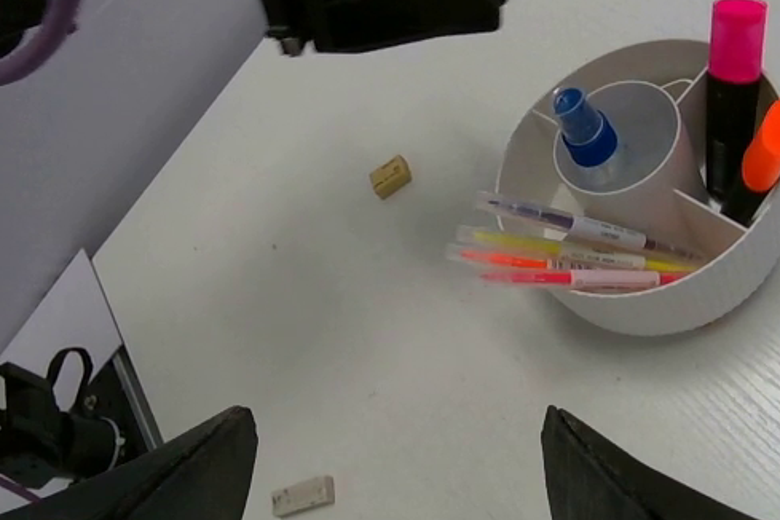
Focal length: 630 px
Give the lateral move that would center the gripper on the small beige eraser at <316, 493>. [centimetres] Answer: 7.7 centimetres to the left
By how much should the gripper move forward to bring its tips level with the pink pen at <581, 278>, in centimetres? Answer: about 14.5 centimetres
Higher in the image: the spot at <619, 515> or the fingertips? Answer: the fingertips
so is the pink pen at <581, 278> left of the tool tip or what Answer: nope
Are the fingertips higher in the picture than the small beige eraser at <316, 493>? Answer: yep
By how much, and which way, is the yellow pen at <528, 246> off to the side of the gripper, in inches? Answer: 2.3 inches to the right
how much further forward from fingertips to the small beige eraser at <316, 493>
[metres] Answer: about 0.134 metres
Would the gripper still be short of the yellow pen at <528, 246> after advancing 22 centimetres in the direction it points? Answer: nope
